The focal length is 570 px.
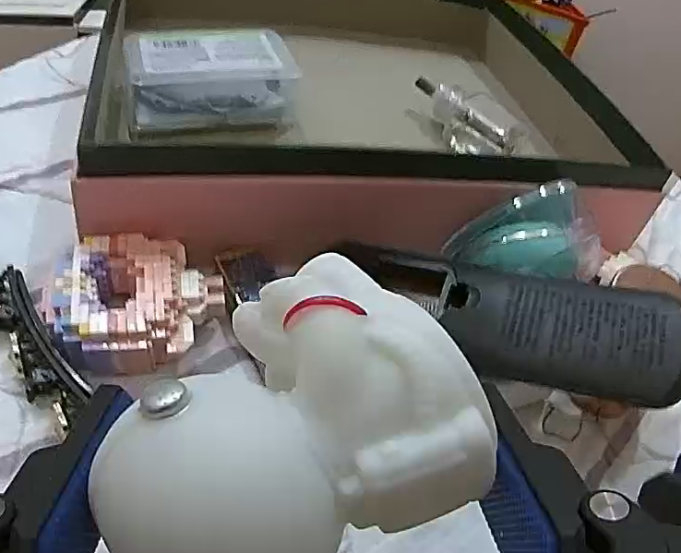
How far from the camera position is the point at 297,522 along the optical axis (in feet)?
0.26

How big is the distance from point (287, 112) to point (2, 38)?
3.207 ft

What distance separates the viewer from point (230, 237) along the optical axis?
218mm

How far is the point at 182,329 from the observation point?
18.6cm

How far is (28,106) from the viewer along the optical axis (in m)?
0.27

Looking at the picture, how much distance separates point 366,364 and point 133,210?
0.462 ft

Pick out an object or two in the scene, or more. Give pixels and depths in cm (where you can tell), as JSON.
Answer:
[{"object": "clear plastic case", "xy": [213, 81]}, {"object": "white cat-and-ball figurine", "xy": [296, 469], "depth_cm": 8.1}, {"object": "black cylinder bottle", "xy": [582, 340], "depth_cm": 18.1}, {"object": "pink block model", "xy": [135, 312], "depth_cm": 17.9}, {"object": "small glass bottle", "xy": [467, 114]}]

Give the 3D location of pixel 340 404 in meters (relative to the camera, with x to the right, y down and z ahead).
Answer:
(0.000, 0.020, 0.087)

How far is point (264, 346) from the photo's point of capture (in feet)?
0.33

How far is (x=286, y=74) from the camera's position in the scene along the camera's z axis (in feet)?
0.91

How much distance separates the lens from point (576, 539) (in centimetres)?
7.3

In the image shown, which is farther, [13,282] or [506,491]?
[13,282]

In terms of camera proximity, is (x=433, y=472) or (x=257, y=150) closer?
(x=433, y=472)

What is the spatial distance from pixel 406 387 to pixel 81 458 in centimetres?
5.5

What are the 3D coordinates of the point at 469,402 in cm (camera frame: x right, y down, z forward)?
(2.1, 2.1, 9.0)

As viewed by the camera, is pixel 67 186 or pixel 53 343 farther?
pixel 67 186

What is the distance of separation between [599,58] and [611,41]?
0.07m

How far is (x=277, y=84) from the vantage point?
280mm
